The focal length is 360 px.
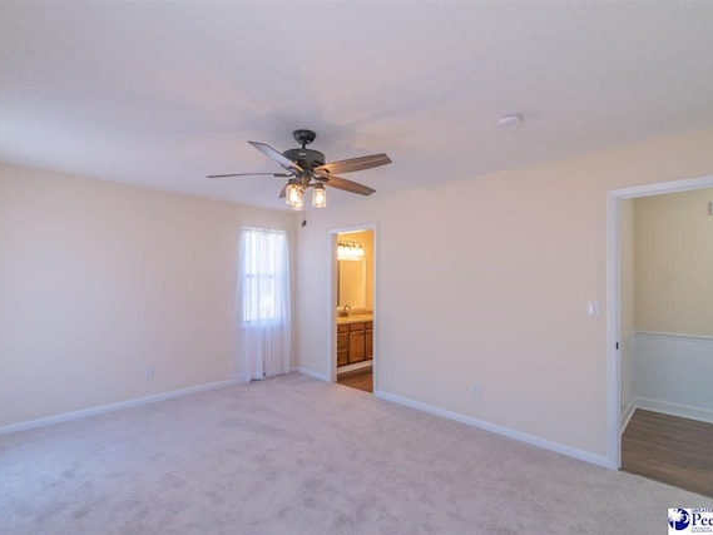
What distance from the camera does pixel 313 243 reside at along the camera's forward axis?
17.8ft

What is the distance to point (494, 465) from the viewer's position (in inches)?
113

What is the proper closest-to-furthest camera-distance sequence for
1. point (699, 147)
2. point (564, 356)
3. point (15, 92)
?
point (15, 92), point (699, 147), point (564, 356)

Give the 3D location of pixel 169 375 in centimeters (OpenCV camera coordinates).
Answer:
(-227, 131, 431)

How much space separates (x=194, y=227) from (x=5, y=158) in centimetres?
183

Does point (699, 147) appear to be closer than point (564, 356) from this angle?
Yes

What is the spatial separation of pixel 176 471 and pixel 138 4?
114 inches

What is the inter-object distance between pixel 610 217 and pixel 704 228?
1930 mm

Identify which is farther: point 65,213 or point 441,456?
point 65,213

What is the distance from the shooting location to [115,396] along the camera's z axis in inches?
153

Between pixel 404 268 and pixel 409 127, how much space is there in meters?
2.08

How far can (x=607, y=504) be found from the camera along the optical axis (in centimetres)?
239

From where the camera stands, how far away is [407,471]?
8.98 feet

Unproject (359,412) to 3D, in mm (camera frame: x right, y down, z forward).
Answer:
(22, 1578, 3920)

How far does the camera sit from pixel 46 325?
3.47 meters

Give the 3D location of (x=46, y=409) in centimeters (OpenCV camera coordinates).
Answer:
(-305, 140, 347)

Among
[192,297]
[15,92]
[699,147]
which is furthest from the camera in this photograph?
[192,297]

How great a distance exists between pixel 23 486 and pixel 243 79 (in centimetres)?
308

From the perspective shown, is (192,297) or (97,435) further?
(192,297)

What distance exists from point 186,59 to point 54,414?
3759 millimetres

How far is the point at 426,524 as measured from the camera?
2162mm

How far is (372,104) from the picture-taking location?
6.99 ft

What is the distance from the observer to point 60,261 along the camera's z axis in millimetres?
3556
